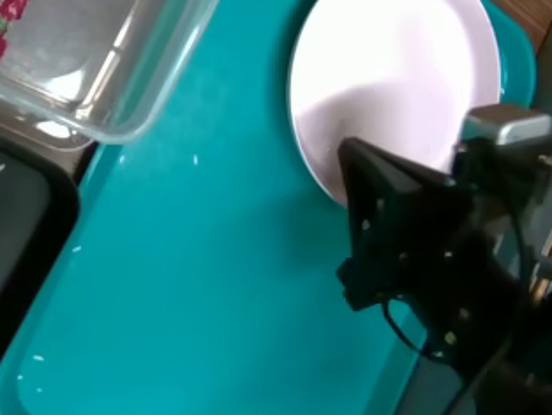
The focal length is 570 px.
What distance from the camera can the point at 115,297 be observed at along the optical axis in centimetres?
36.0

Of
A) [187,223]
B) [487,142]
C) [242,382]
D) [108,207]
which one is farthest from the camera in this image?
[242,382]

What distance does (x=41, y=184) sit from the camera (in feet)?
1.067

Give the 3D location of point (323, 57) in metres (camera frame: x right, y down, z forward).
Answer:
(0.031, -0.103, 0.394)

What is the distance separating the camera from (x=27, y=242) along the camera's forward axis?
0.327m

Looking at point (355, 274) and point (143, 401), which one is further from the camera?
point (143, 401)

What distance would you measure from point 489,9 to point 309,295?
257 mm

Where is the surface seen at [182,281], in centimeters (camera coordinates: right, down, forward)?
(-6.3, 4.9, 38.1)

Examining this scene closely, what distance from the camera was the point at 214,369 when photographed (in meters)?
0.405

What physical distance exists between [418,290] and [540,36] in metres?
0.295

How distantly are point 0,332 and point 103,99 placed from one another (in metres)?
0.150

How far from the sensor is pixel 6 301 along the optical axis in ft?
1.068

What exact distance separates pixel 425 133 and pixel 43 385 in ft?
1.070

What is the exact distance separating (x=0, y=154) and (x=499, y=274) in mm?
283

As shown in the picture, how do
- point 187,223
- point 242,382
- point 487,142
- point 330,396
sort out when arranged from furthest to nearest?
point 330,396
point 242,382
point 187,223
point 487,142

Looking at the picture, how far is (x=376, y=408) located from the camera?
18.86 inches

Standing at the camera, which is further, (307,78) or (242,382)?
(242,382)

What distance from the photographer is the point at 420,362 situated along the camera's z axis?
48.1cm

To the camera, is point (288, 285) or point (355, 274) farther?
point (288, 285)

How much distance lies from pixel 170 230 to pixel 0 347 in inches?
4.85

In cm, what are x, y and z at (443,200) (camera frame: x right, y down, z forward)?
(9.2, -0.4, 33.3)

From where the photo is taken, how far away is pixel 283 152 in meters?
0.400

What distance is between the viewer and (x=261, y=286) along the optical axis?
412 millimetres
